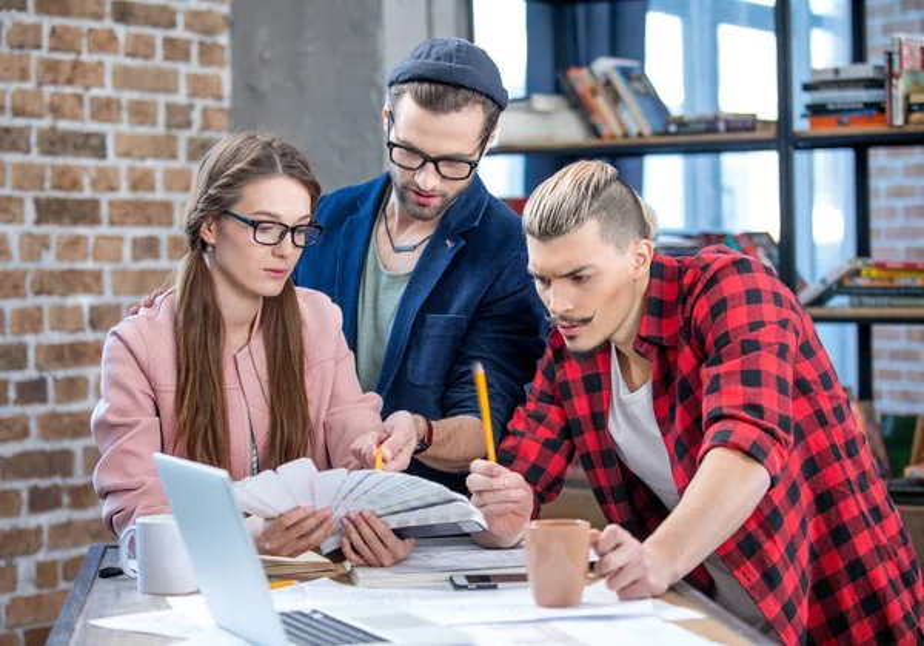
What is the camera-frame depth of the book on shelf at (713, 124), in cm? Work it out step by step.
Edge pixels: (668, 124), (758, 121)
Real size across the view ~ 26.5 cm
Size in the image = sqrt((758 - 668)**2 + (124 - 121)**2) = 90 px
Focal length ~ 1260 px
Depth = focal length * real size / size in the image = 1260 * 26.5 / 90 = 371.0 cm
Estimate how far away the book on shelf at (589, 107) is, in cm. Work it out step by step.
Edge pixels: (570, 67), (616, 138)
Real size across the view ~ 26.0 cm
Size in the image = sqrt((616 - 570)**2 + (138 - 67)**2) = 85 px
Depth = focal length * real size / size in the image = 1260 * 26.0 / 85 = 385.4 cm
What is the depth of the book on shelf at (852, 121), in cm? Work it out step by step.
Edge pixels: (808, 123), (886, 120)
Real size across the view ~ 22.3 cm
Size in the image = sqrt((886 - 808)**2 + (123 - 120)**2) = 78 px
Depth = focal length * real size / size in the image = 1260 * 22.3 / 78 = 360.2 cm
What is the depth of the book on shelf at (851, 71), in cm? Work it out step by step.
Edge pixels: (810, 73), (885, 71)
Real size across the view ~ 21.5 cm
Size in the image = sqrt((885 - 810)**2 + (73 - 71)**2) = 75 px
Depth = focal length * real size / size in the image = 1260 * 21.5 / 75 = 361.2 cm
